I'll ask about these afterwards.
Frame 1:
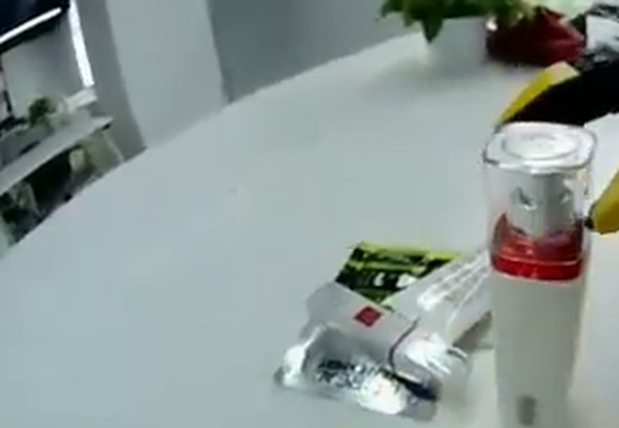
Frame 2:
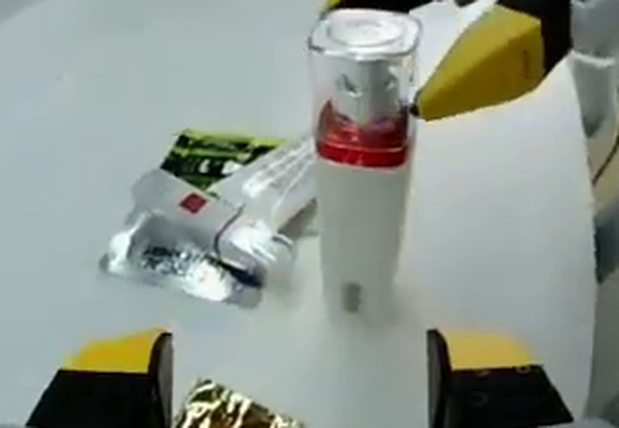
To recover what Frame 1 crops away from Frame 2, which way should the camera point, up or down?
down
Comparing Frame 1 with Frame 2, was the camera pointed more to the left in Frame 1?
yes
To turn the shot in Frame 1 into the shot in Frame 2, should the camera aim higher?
no
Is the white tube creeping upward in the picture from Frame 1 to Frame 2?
yes
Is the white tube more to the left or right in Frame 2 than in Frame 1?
left
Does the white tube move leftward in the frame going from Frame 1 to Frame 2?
yes
